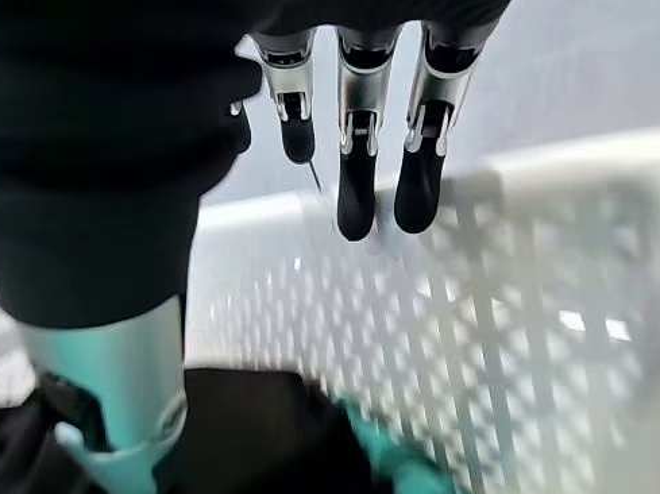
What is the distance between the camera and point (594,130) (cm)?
33.1 centimetres
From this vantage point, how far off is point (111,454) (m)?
0.084 metres
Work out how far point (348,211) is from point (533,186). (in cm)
5.8 centimetres
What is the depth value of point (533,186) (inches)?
5.0 inches
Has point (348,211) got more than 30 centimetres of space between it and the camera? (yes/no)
no
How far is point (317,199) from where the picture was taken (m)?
0.204 metres
